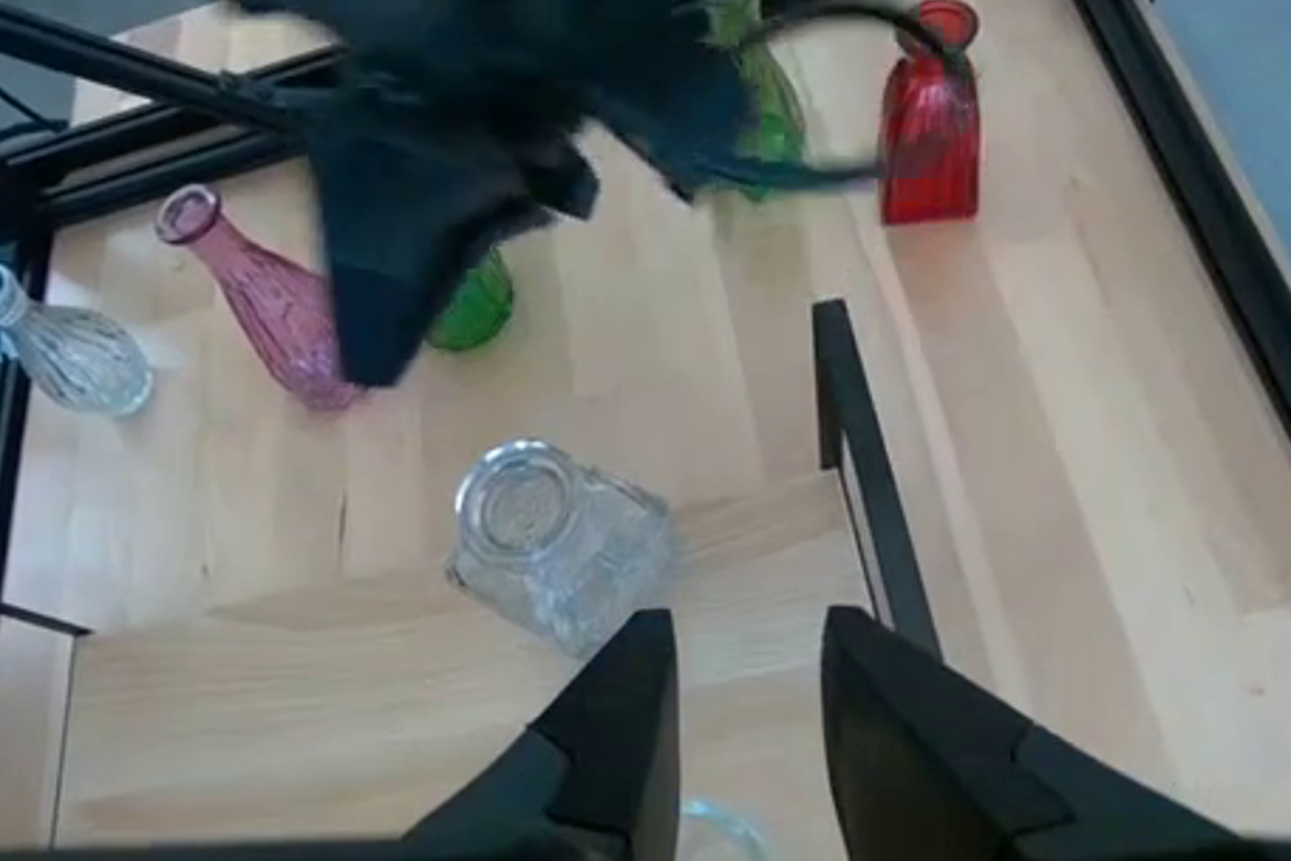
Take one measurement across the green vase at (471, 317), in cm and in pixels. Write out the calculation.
Actual size ~ 5.7 cm
Edges: (449, 350), (505, 272)
Size in pixels = sqrt((505 - 449)**2 + (350 - 272)**2) = 96 px
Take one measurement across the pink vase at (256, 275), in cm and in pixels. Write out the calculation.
Actual size ~ 14.5 cm
Edges: (185, 187), (354, 396)
Size in pixels = sqrt((354 - 185)**2 + (396 - 187)**2) = 269 px
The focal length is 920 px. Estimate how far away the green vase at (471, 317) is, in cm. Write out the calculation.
Distance from the camera = focal length * actual size / size in pixels = 920 * 5.7 / 96 = 54.6 cm
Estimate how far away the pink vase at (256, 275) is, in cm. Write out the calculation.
Distance from the camera = focal length * actual size / size in pixels = 920 * 14.5 / 269 = 49.6 cm
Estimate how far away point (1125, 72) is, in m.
0.515
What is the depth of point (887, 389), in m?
0.481
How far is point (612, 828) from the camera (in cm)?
6.1
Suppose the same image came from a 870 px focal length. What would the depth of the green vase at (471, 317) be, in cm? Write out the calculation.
Distance from the camera = focal length * actual size / size in pixels = 870 * 5.7 / 96 = 51.7 cm
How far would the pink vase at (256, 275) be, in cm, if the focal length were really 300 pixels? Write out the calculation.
Distance from the camera = focal length * actual size / size in pixels = 300 * 14.5 / 269 = 16.2 cm
